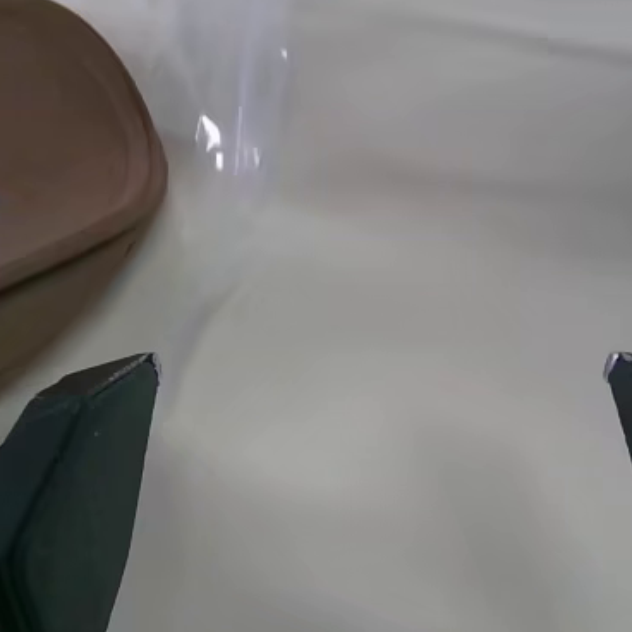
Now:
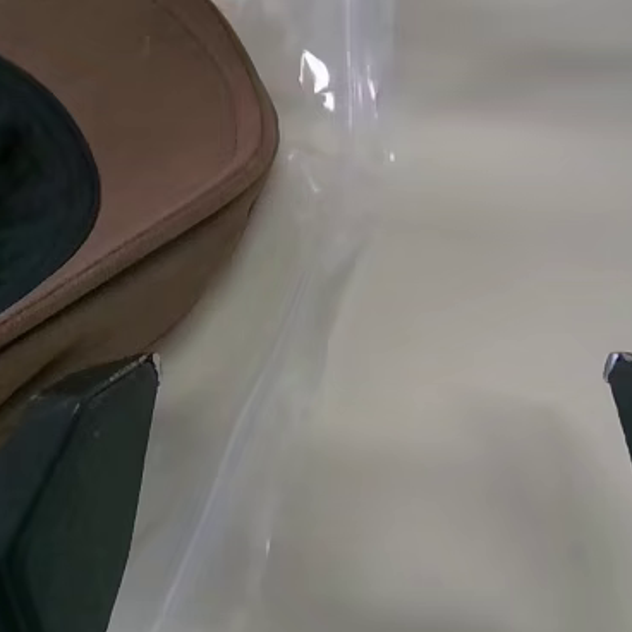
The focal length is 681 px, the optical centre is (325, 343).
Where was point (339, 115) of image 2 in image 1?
[226, 171]
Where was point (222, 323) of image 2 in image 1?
[77, 352]
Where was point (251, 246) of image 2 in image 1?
[117, 283]
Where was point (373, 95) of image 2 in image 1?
[253, 156]
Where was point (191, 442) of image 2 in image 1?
hidden
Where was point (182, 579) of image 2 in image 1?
hidden
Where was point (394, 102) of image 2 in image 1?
[270, 164]
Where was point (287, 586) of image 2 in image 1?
hidden
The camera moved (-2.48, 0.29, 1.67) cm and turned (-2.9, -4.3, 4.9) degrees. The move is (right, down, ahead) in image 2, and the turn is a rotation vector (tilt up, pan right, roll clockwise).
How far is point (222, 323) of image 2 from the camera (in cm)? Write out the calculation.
Match in image 1: (77, 352)
Lens distortion: small
Corrected for the turn = (77, 352) rotated by (2.9, 4.3, -4.9) degrees = (134, 336)
Parallax in x = 134 - 222 = -88 px
Pixels from centre = 134 - 325 = -191 px
Depth = (focal length · move right - pixels from centre · move ahead) / parallax = (681 · (-2.48) - (-191) · 1.67) / (-88) = (-1688.88 - (-318.97)) / (-88) = -1369.91 / (-88) = 15.6 cm
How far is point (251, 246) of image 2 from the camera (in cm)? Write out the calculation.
Match in image 1: (117, 283)
Lens distortion: small
Corrected for the turn = (117, 283) rotated by (2.9, 4.3, -4.9) degrees = (165, 265)
Parallax in x = 165 - 251 = -86 px
Pixels from centre = 165 - 325 = -160 px
Depth = (focal length · move right - pixels from centre · move ahead) / parallax = (681 · (-2.48) - (-160) · 1.67) / (-86) = (-1688.88 - (-267.2)) / (-86) = -1421.68 / (-86) = 16.5 cm
